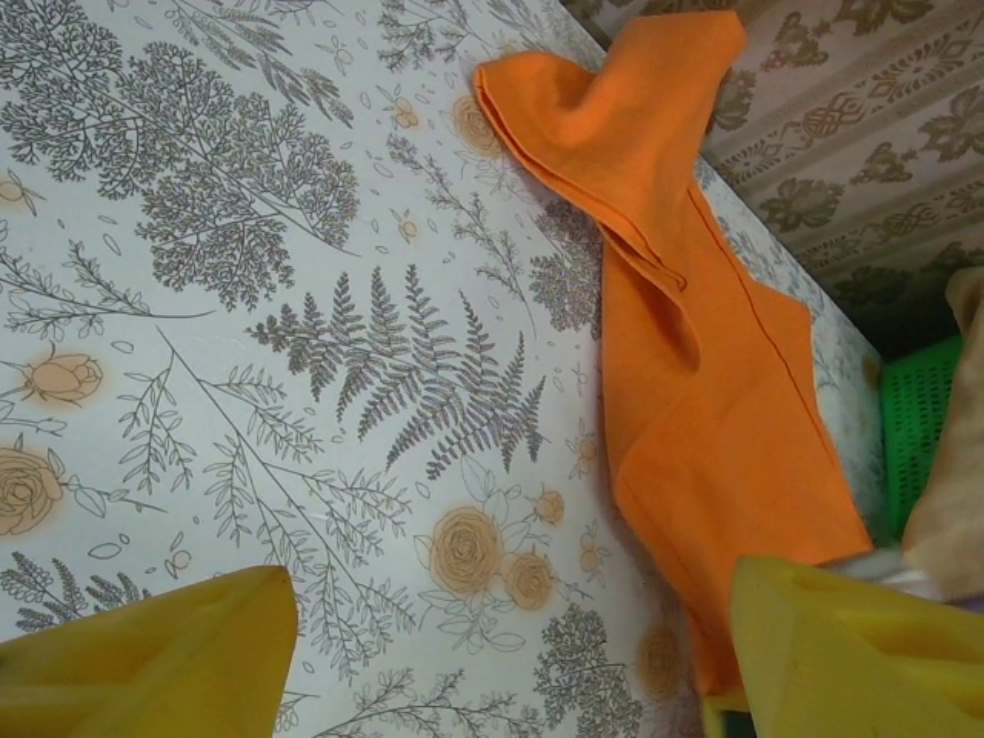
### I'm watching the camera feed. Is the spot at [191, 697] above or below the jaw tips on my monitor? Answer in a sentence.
The spot at [191, 697] appears below the jaw tips in the picture.

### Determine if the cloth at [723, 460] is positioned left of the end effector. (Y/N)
N.

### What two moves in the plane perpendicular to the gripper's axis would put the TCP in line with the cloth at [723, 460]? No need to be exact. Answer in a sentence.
To center the cloth at [723, 460] on the tool axis, the gripper moves 15 cm to the right and 16 cm down.

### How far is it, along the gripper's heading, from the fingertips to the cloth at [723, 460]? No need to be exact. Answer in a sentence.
Projected onto the approach axis, the distance from the fingertips to the cloth at [723, 460] comes to 27 cm.

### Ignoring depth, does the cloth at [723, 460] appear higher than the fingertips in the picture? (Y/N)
Y.

